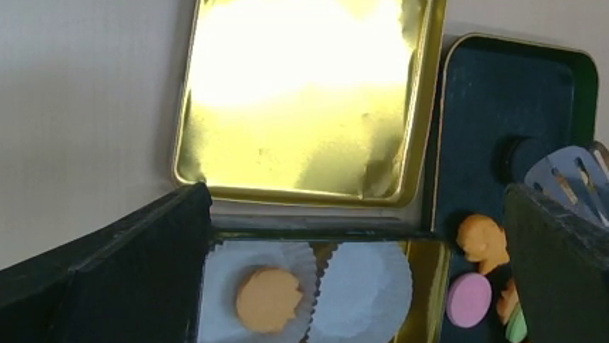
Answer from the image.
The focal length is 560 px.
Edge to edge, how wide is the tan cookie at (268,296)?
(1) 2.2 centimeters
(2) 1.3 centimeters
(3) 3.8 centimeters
3
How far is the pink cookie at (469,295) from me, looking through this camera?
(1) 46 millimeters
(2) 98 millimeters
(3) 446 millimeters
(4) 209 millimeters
3
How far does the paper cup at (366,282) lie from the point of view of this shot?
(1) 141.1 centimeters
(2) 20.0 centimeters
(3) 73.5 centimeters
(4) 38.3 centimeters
4
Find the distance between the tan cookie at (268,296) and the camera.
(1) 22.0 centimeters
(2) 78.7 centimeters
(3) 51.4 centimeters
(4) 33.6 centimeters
4
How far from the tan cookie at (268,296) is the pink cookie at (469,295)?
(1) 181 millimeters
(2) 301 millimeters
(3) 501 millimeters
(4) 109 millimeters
1
